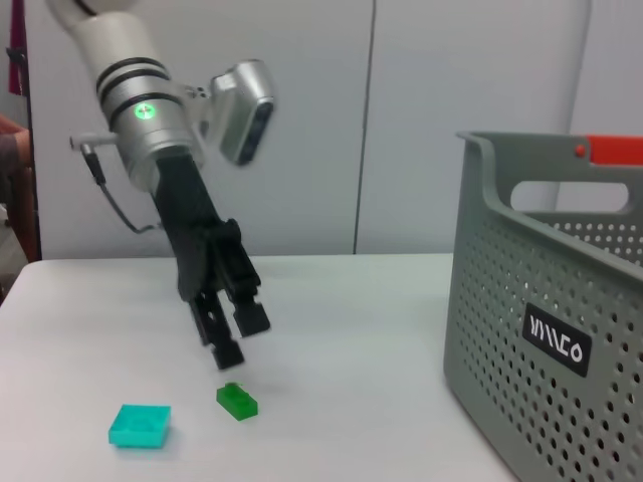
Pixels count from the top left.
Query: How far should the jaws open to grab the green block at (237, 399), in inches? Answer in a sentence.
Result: To fit around the green block at (237, 399), the fingers should spread 0.8 in.
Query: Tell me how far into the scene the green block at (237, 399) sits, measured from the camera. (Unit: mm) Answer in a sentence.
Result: The estimated depth of the green block at (237, 399) from the camera is 432 mm.
